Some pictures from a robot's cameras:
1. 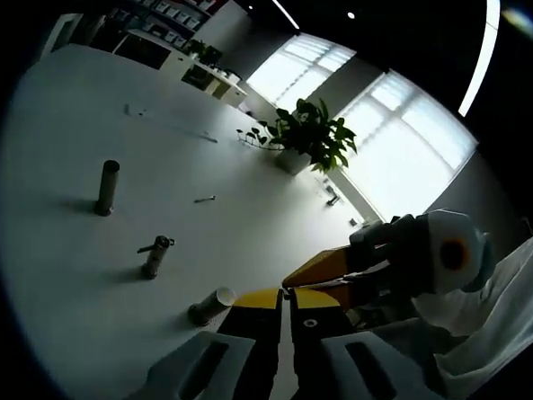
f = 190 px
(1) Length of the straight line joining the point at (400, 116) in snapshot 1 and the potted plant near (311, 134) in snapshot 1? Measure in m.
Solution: 2.2 m or so.
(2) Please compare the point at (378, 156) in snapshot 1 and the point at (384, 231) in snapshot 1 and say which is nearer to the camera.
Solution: The point at (384, 231) in snapshot 1 is nearer the lens.
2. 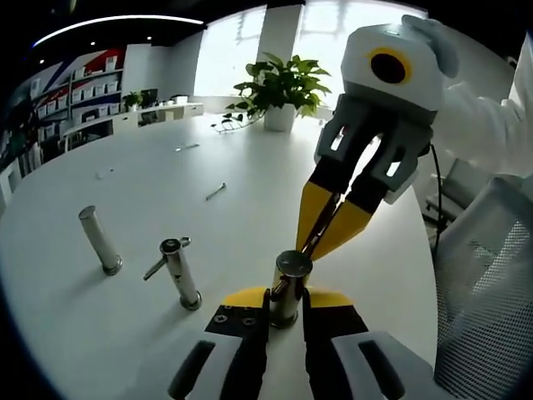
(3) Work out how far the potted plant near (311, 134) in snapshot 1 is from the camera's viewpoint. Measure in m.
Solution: Roughly 0.8 m.
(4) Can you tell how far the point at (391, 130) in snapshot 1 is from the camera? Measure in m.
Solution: 2.1 m from the camera.
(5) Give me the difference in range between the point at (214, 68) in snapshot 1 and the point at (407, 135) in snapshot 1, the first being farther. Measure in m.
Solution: About 1.0 m further away.
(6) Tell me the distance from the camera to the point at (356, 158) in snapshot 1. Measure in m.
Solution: Looks like 2.3 m.
